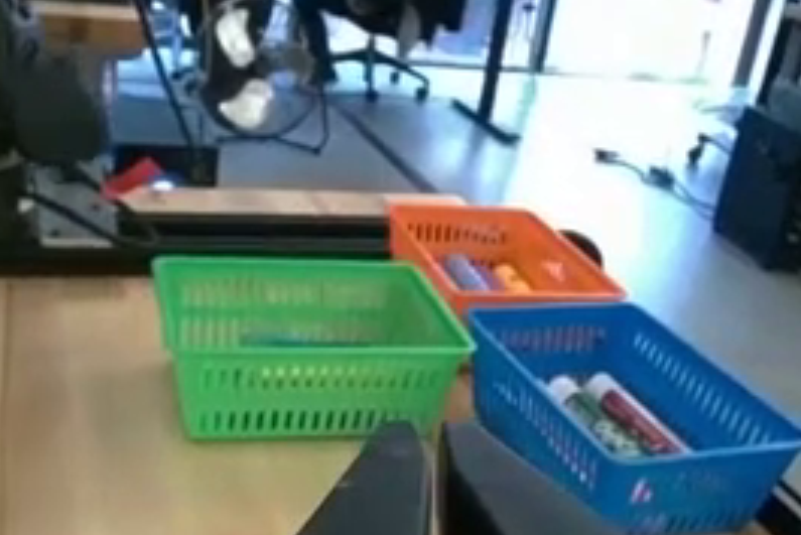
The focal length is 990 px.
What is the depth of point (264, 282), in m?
0.558
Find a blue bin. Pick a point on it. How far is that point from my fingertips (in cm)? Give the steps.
Where the fingertips would meet: pixel (450, 472), depth ≈ 10.9 cm
Blue bin: pixel (684, 494), depth ≈ 43.3 cm
Ahead = object depth - fingertip depth = 43.3 - 10.9 = 32.4 cm
Right of the fingertips ≈ 13.4 cm
Down from the fingertips ≈ 6.5 cm
Distance = √(ahead² + right² + down²) = √(32.4² + 13.4² + 6.5²) = 35.7 cm
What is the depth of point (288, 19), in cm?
409.7
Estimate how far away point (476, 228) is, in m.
0.695
